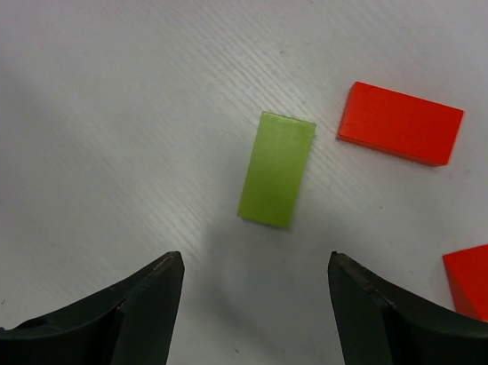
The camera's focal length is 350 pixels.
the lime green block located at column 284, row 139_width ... 2.4 centimeters
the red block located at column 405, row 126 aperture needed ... 2.6 centimeters
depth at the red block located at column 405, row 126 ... 15.3 centimeters
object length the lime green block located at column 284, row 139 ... 4.9 centimeters
